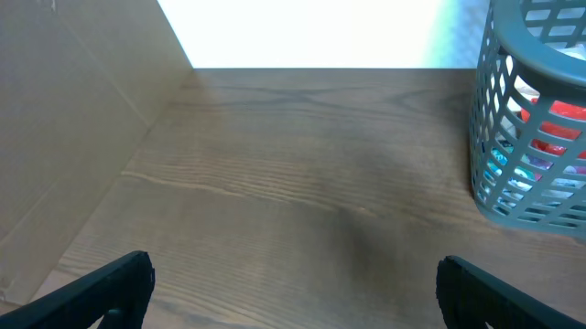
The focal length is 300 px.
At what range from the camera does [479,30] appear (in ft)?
1.732

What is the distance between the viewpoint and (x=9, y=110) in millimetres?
427

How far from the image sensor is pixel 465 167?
0.462 meters

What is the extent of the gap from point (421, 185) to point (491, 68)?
19.9 cm

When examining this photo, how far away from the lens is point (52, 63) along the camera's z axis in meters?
0.472

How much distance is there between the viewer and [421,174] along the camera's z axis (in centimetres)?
47.1

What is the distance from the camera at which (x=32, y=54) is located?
0.445 meters

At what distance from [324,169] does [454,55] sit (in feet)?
1.144

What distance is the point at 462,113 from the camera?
525 millimetres

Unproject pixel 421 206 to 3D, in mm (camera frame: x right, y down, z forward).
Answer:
(188, 61, 440)

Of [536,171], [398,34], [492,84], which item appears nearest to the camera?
[536,171]

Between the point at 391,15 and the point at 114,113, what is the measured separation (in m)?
0.568

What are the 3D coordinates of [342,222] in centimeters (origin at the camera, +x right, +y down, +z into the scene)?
(7.2, 8.7, 44.9)

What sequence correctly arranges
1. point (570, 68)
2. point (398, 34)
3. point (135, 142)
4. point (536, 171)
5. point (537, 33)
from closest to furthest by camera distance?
point (570, 68) < point (536, 171) < point (537, 33) < point (398, 34) < point (135, 142)

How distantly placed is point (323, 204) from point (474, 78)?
0.392m

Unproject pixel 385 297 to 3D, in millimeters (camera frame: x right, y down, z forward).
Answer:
(116, 169, 377)

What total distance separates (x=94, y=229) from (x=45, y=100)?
0.772ft

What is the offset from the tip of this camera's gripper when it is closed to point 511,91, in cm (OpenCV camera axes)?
(18.2, -9.5, 15.1)

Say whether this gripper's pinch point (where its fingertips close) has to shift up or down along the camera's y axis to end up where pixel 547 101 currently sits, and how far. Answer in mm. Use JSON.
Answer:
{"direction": "up", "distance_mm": 80}

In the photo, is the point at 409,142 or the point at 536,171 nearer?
the point at 536,171

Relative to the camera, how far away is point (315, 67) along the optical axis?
69.2 cm

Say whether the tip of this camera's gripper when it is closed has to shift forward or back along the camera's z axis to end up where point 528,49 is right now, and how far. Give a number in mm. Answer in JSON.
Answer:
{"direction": "forward", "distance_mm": 98}

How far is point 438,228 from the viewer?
16.32 inches

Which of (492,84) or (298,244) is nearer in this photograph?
(492,84)

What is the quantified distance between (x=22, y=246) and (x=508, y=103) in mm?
672

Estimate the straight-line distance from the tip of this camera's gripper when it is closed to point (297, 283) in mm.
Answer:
340

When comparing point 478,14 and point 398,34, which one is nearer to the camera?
point 478,14
